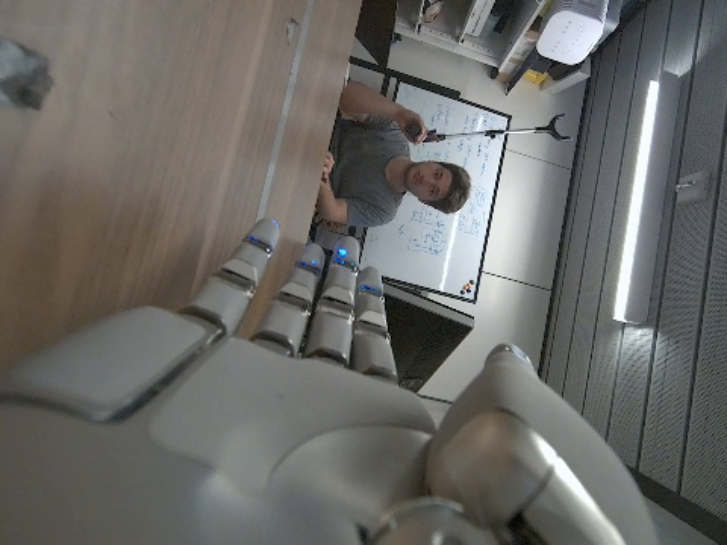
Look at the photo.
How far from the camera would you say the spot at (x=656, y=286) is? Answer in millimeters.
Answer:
Depth: 1406 mm.
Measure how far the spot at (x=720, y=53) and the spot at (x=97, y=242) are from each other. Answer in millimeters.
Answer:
Around 2240 mm, point to point.
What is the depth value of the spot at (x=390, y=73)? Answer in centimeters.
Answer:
Around 204.4 cm.
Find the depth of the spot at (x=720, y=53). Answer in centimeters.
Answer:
Close to 135.2 cm.
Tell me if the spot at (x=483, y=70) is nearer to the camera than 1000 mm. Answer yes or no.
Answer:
no
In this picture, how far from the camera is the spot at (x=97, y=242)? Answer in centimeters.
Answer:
That's 12.2 cm.
